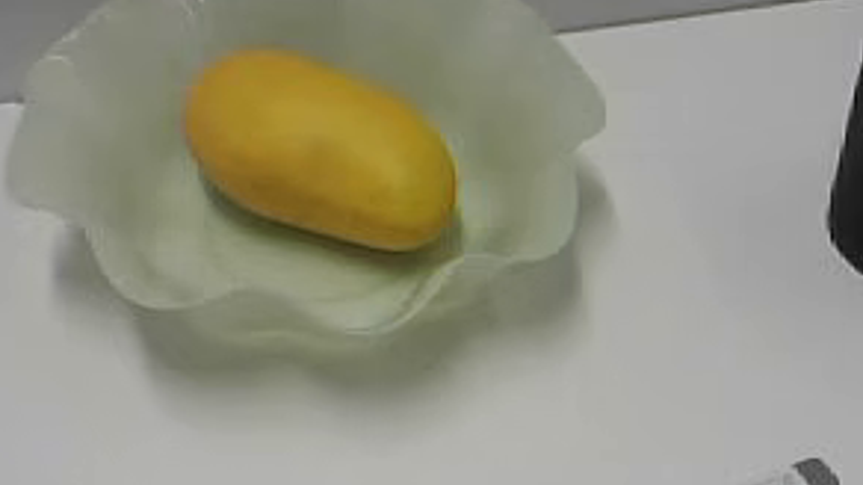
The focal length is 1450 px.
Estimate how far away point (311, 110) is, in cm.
54.3
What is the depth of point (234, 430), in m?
0.51
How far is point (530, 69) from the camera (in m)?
0.57
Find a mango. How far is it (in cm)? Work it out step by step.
Location: (294, 140)
Opposite edges: (187, 97), (453, 203)
Size in pixels = √((453 - 187)² + (203 - 97)²) = 286 px
Physical size ≈ 11.6 cm
Depth = focal length × physical size / size in pixels = 1450 × 11.6 / 286 = 58.8 cm
